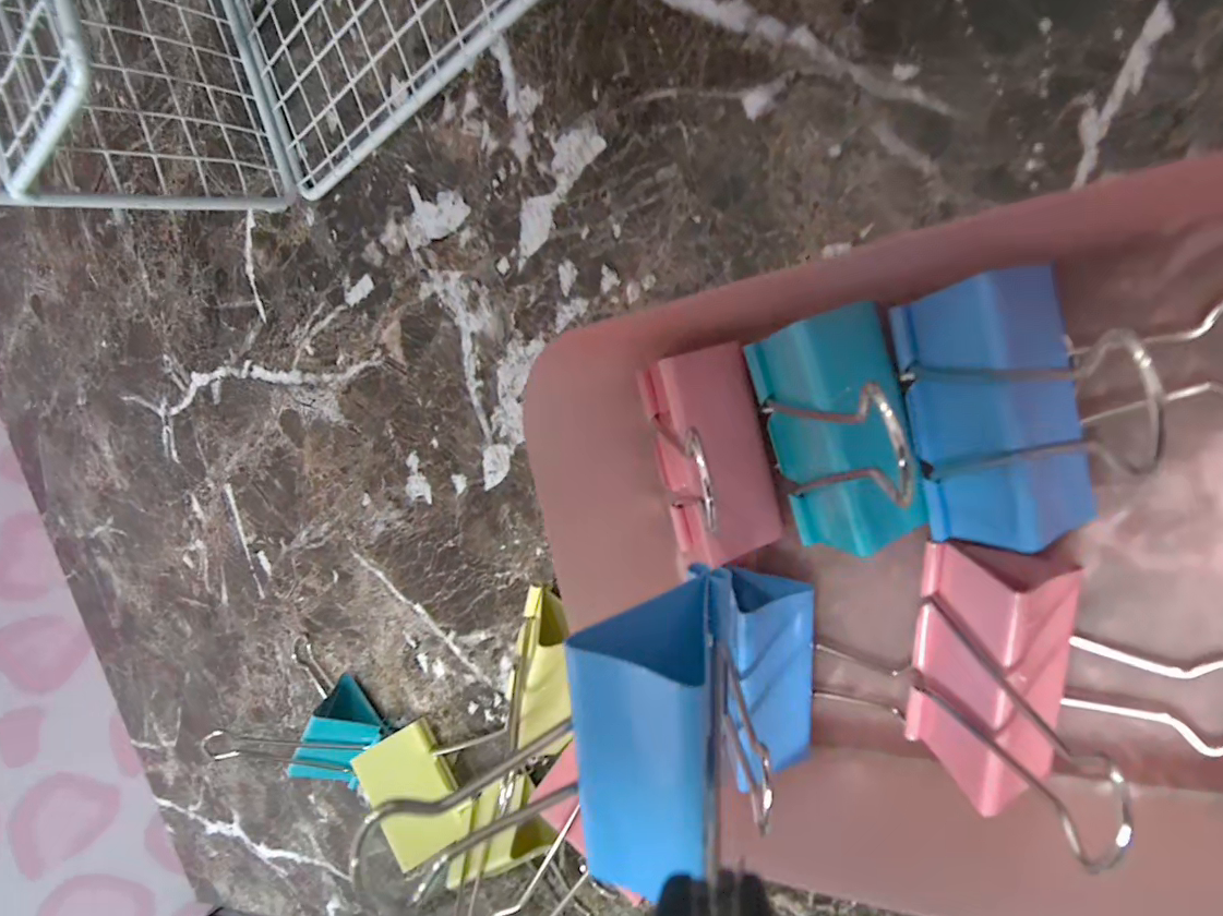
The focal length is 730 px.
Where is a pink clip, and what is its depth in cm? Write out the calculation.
Position in the image: (994, 672)
Edges: (917, 670), (1062, 692)
Apparent size = sqrt((1062 - 917)^2 + (692 - 670)^2) = 147 px
Physical size: about 3.3 cm
Depth = focal length * physical size / apparent size = 730 * 3.3 / 147 = 16.4 cm
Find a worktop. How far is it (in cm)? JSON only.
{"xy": [258, 413], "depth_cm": 32.3}
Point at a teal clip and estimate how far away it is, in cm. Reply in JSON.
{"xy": [342, 740], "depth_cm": 32.7}
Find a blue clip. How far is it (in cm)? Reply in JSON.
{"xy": [652, 740], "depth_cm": 11.9}
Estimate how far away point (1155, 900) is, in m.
0.171
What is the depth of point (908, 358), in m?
0.158
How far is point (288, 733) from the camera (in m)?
0.385
